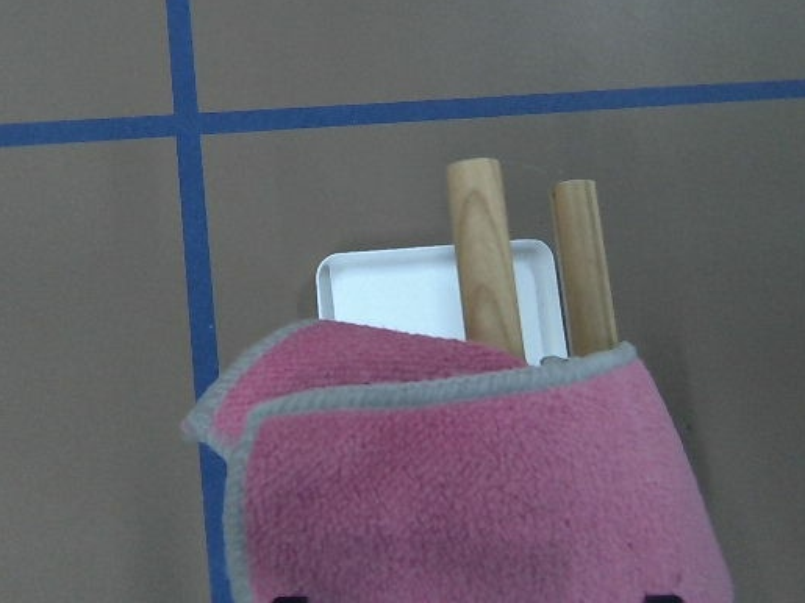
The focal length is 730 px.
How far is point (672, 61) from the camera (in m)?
0.369
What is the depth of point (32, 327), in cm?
28.8
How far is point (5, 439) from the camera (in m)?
0.278
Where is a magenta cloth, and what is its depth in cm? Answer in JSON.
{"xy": [410, 469], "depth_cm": 15.2}
